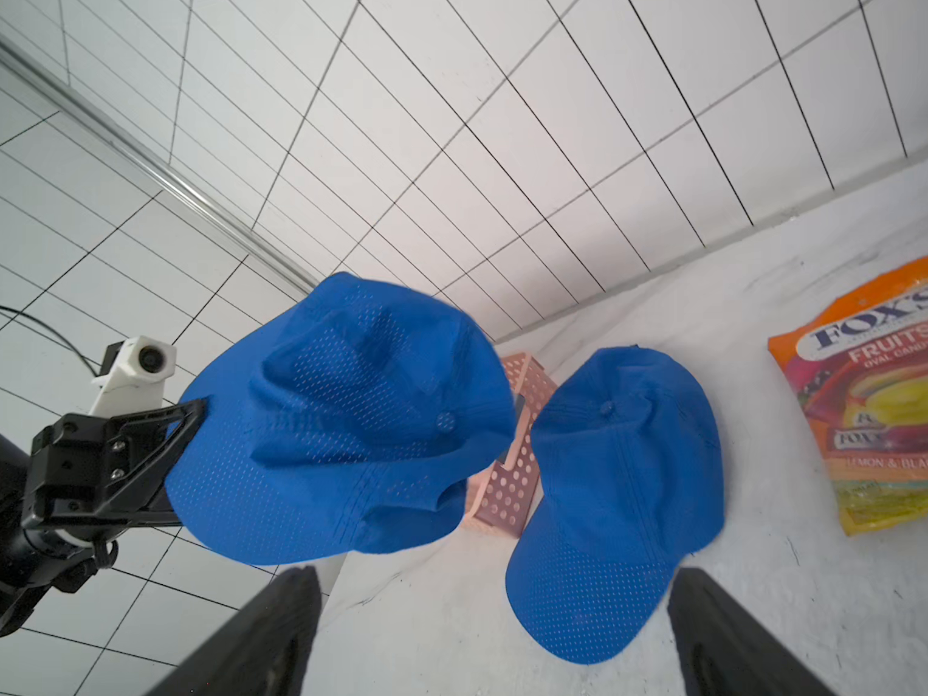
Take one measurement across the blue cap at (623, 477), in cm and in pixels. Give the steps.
Physical size: about 26.5 cm
Opposite edges: (515, 613), (698, 385)
Apparent size = sqrt((698 - 515)^2 + (613 - 385)^2) = 292 px
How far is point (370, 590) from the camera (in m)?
0.649
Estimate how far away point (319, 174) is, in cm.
65.4
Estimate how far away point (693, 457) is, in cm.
32.4
